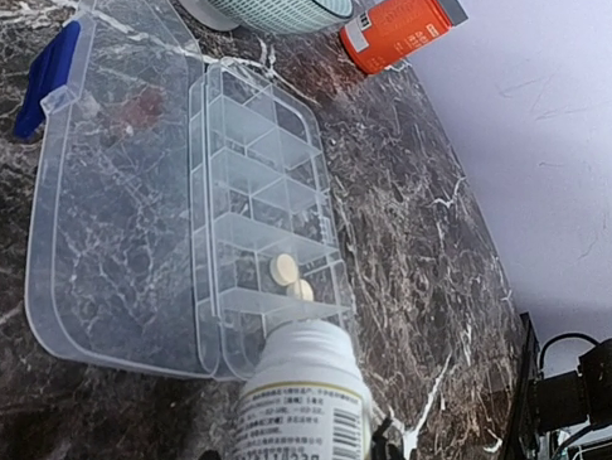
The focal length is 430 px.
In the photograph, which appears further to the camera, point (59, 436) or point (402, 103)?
point (402, 103)

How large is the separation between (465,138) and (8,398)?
654 millimetres

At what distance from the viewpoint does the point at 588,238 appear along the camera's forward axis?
21.73 inches

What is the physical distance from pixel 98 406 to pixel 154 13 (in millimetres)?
163

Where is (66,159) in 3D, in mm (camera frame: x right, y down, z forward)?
(-71, -21, 114)

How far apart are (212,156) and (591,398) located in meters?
0.437

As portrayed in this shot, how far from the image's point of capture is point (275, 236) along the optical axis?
0.520 ft

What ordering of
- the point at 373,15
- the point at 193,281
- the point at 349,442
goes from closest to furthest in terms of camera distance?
the point at 349,442
the point at 193,281
the point at 373,15

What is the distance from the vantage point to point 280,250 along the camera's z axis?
6.33 inches

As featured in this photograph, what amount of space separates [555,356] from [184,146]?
679 millimetres

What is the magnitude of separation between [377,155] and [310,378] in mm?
246

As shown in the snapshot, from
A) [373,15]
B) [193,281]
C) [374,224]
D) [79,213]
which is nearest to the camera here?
[79,213]

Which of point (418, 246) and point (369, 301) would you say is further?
point (418, 246)

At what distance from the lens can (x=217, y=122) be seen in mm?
153

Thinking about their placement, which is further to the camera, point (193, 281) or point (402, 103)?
point (402, 103)

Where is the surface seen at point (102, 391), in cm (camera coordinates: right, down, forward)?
(-5.3, 4.2, 9.9)

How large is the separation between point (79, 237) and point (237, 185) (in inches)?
2.28

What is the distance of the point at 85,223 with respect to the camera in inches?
4.45

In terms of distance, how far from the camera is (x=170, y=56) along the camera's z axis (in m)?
0.171

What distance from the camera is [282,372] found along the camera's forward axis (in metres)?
0.094

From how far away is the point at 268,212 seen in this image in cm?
16.0

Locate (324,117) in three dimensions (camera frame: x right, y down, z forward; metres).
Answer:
(0.012, -0.071, 0.269)

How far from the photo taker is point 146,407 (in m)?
0.107
